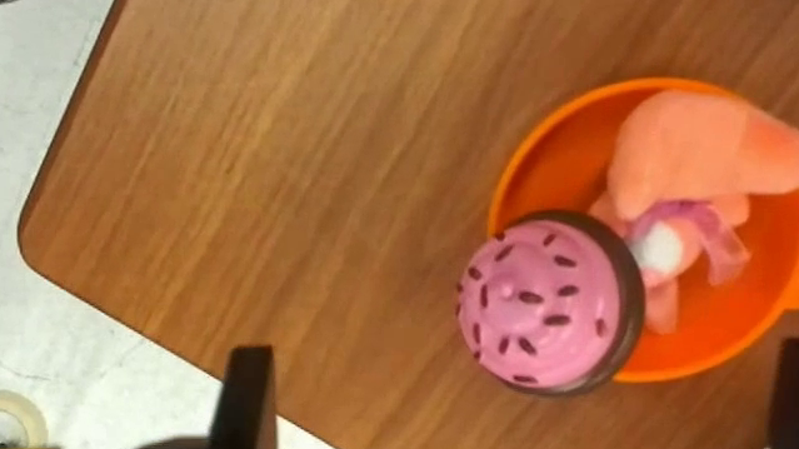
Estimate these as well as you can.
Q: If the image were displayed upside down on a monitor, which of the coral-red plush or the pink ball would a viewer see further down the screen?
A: The coral-red plush
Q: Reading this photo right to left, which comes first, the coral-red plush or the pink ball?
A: The coral-red plush
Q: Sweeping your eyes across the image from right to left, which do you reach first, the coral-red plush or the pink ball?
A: The coral-red plush
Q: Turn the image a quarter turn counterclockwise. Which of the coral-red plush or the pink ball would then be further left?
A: The coral-red plush
